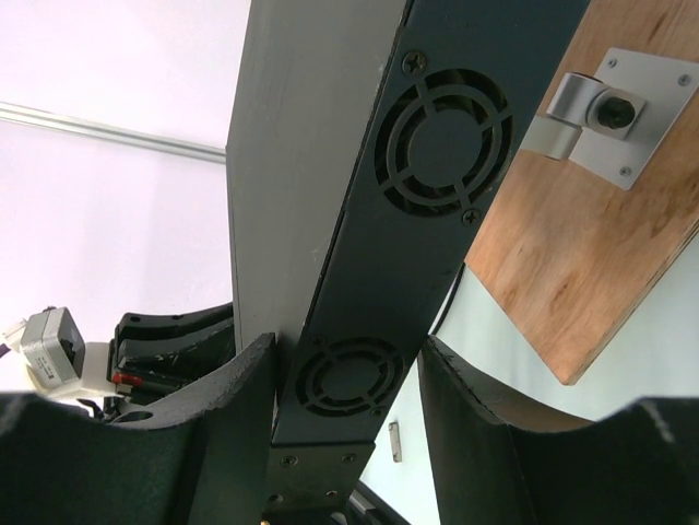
In this image, the depth of point (439, 441) is roughly 0.116 m.
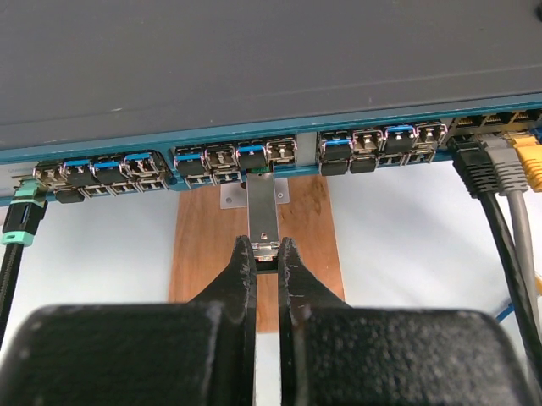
In this image, the depth of point (428, 16) is roughly 0.176 m.
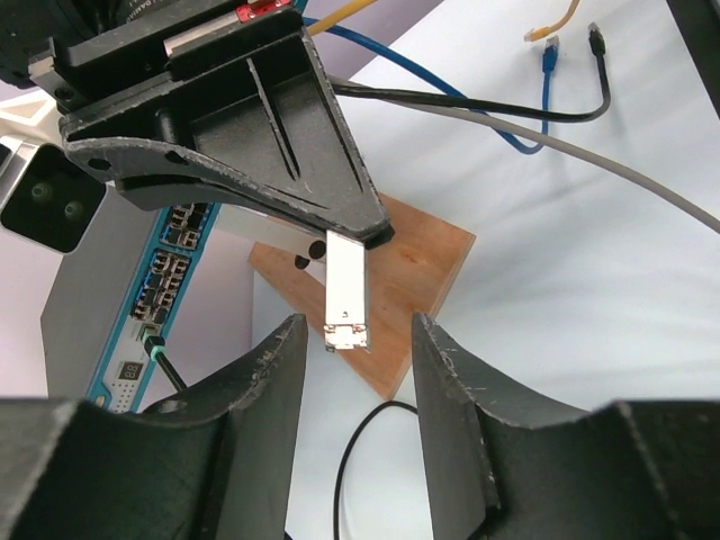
In this image, the depth of point (344, 303) is roughly 0.149 m.
